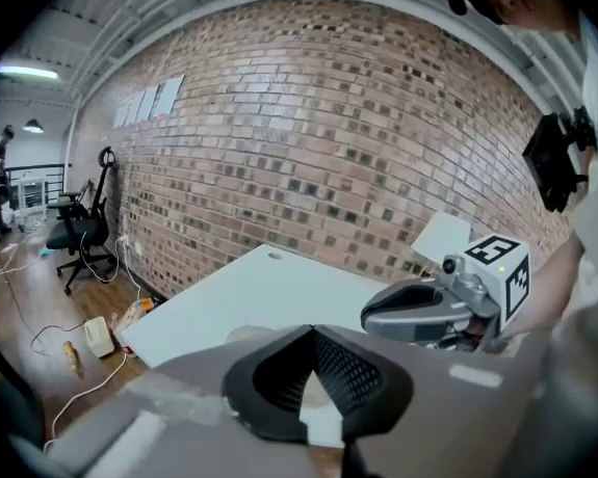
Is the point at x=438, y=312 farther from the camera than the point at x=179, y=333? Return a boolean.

false

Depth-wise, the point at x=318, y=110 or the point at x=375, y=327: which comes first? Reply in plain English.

The point at x=375, y=327 is closer to the camera.

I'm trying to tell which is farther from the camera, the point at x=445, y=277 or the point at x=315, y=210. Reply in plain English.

the point at x=315, y=210

